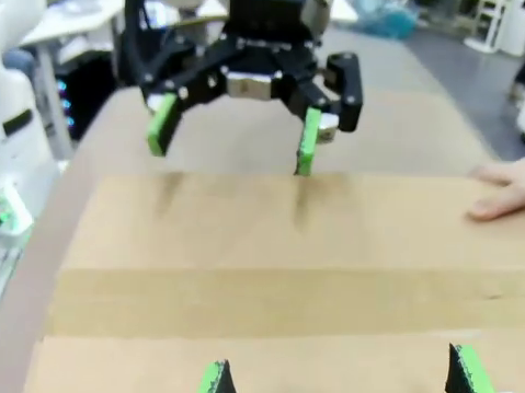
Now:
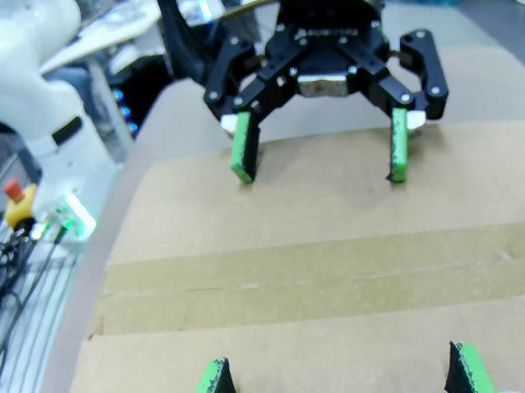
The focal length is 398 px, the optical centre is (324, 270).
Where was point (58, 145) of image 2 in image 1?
[7, 135]
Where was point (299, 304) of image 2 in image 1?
[242, 327]
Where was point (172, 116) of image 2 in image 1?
[119, 123]
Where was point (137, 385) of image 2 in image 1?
[93, 389]
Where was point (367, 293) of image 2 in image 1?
[301, 323]
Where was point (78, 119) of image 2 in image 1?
[29, 112]
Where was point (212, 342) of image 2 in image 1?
[163, 354]
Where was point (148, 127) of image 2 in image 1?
[95, 131]
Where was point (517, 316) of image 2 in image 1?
[428, 351]
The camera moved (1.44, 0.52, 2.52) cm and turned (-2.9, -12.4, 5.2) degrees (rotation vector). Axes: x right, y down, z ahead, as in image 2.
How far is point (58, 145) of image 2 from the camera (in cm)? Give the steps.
Match in image 1: (7, 135)
Lens distortion: too large to triangulate
Depth: about 46.6 cm
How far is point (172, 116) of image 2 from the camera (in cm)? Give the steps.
Match in image 1: (119, 123)
Lens distortion: too large to triangulate
Depth: about 51.0 cm
